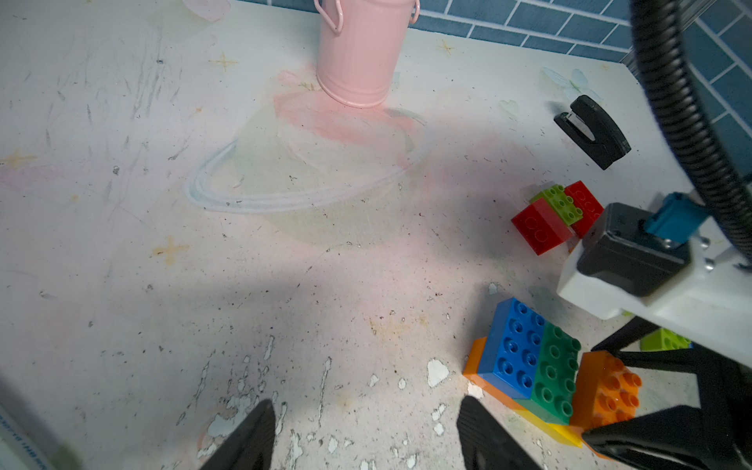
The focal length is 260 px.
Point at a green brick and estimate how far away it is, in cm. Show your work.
Pixel: (549, 404)
Endpoints: (539, 417), (572, 337)
Size in the image = √((572 − 539)² + (417 − 337)²) = 87 px
True size ≈ 6.2 cm
Depth = focal length × true size ÷ size in the image = 260 × 6.2 ÷ 87 = 18.5 cm
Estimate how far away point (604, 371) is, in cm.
18.6
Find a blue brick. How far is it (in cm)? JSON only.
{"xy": [507, 364], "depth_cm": 19.0}
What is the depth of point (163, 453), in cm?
16.2
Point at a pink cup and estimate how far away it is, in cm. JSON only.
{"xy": [361, 40], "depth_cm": 25.5}
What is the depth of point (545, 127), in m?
0.39
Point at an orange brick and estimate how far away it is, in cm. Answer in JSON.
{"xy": [604, 400], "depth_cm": 17.7}
